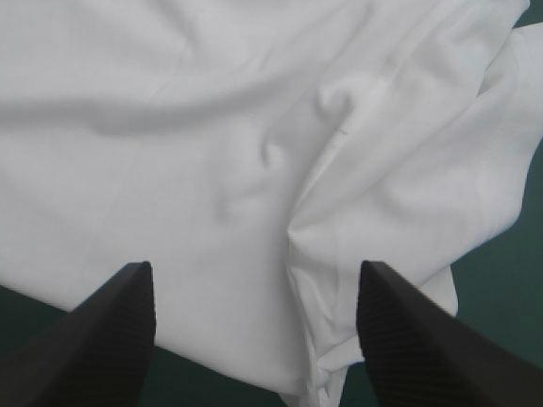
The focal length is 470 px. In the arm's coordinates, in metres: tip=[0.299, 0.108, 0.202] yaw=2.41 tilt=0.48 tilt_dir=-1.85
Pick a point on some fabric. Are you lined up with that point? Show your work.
Fabric: pixel (253, 132)
Going straight down, the gripper lands at: (293, 257)
Error right in the picture ~ -0.024 m
Error up in the picture ~ 0.062 m
Picture right, in the arm's axes = (cos(yaw), sin(yaw)) = (cos(2.41), sin(2.41)) = (-0.744, 0.668)
Picture up, in the arm's axes = (-sin(yaw), cos(yaw)) = (-0.668, -0.744)
Move = error right * picture right + error up * picture up = -0.024 * (-0.744, 0.668) + 0.062 * (-0.668, -0.744) = (-0.024, -0.062) m
Target = tip + move = (0.299, 0.108) + (-0.024, -0.062) = (0.275, 0.046) m
Length of the move = sqrt((-0.024)**2 + (-0.062)**2) = 0.066 m
Lined up (within 0.02 m)? 0.066 >= 0.02, so no
